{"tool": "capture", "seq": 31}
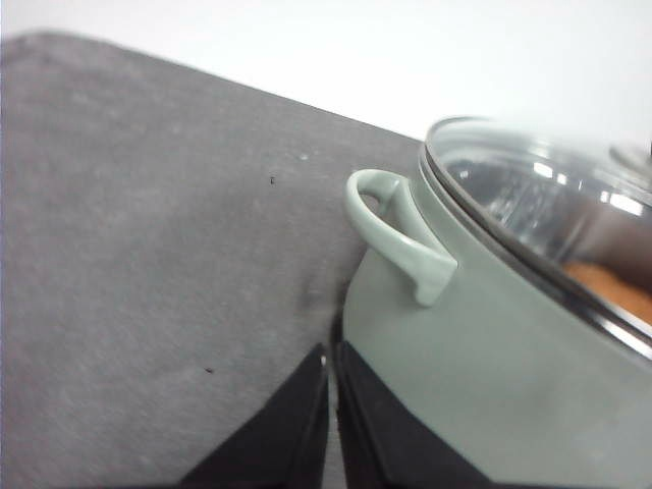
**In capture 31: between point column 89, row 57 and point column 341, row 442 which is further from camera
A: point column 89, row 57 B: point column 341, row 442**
A: point column 89, row 57

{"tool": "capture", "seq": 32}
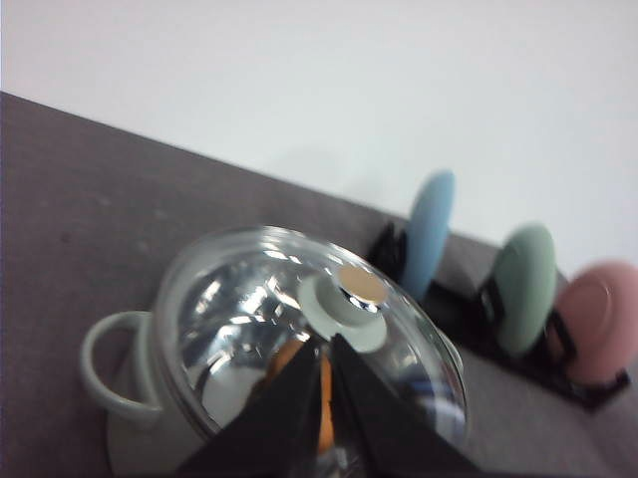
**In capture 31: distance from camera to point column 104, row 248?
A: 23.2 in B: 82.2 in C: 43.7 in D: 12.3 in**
D: 12.3 in

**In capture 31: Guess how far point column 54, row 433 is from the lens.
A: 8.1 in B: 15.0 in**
A: 8.1 in

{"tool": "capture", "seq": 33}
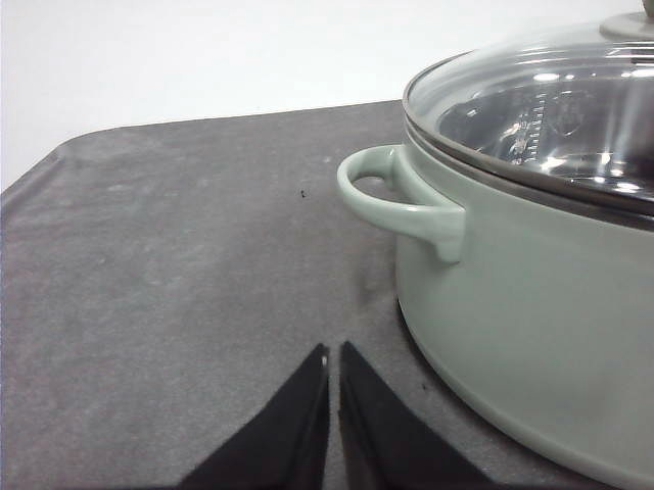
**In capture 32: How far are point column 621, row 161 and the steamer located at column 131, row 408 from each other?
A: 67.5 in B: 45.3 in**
B: 45.3 in

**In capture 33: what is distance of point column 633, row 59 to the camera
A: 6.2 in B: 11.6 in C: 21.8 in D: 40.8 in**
B: 11.6 in

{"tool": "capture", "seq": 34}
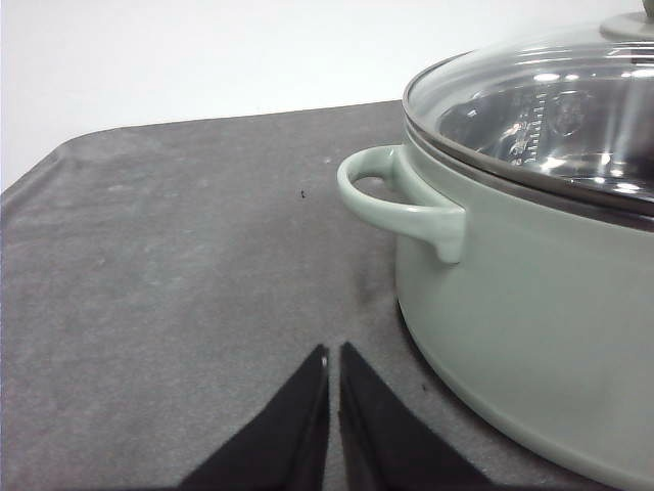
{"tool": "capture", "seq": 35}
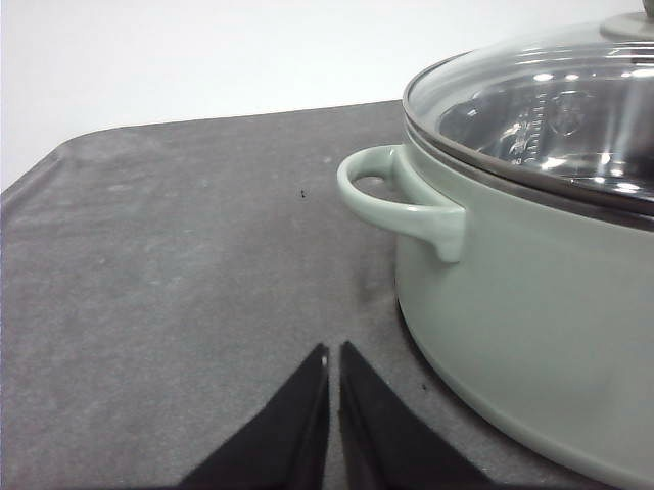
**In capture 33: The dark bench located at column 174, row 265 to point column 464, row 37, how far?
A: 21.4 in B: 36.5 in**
A: 21.4 in

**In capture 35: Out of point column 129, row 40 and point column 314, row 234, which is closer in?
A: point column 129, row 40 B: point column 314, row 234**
B: point column 314, row 234

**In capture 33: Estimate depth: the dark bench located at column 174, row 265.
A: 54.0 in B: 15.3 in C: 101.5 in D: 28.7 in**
B: 15.3 in

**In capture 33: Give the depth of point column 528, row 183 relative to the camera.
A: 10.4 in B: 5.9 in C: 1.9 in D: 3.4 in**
B: 5.9 in

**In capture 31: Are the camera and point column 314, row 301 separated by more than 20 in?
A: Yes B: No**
B: No

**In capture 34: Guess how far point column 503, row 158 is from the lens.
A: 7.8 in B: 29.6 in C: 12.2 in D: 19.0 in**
C: 12.2 in

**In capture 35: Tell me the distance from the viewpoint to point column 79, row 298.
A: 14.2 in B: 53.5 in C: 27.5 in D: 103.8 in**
A: 14.2 in

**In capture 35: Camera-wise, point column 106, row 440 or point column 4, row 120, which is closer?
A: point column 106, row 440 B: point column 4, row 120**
A: point column 106, row 440

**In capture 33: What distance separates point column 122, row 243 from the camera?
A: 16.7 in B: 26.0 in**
A: 16.7 in

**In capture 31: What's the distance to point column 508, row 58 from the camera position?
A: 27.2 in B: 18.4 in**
A: 27.2 in

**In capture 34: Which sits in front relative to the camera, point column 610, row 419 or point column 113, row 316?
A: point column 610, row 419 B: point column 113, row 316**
A: point column 610, row 419

